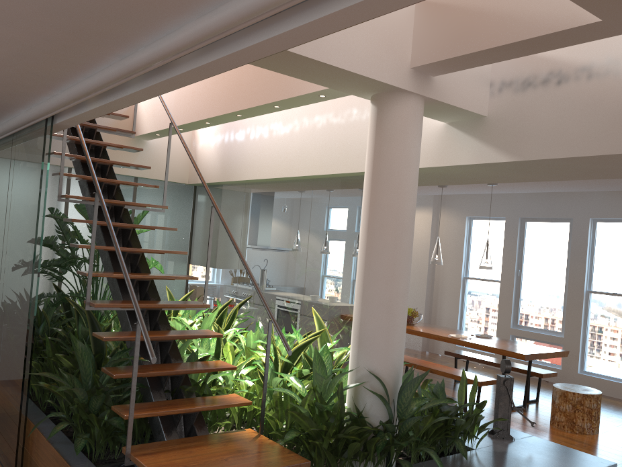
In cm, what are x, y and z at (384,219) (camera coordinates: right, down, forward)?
(43, -8, 349)

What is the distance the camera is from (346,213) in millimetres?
5176

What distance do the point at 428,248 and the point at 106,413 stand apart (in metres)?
7.65

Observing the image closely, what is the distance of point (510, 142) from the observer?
3776 mm

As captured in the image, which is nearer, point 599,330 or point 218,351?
point 218,351

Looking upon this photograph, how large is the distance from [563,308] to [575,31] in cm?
648

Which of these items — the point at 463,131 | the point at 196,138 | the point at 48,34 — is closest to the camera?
the point at 48,34

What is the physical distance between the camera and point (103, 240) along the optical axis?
4.20 m

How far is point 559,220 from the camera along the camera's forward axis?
8578mm

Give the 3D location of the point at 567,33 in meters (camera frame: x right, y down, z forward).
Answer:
(1.19, -0.92, 2.77)

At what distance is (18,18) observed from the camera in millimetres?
2116

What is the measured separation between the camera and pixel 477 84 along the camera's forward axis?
3853mm

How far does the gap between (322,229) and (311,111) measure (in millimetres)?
1078

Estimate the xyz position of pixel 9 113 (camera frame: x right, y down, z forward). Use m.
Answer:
(-2.02, -0.80, 3.99)

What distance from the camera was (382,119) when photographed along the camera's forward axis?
3.53 m

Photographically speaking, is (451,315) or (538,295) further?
(451,315)

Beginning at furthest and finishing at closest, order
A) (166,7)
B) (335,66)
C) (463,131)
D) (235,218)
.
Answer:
(235,218), (463,131), (335,66), (166,7)

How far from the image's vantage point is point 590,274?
8.21 meters

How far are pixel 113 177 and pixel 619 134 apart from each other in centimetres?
364

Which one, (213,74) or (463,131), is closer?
(213,74)

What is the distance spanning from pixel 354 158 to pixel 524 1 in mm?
2190

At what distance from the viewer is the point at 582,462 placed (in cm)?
388

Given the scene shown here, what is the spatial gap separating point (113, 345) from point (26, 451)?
1021mm
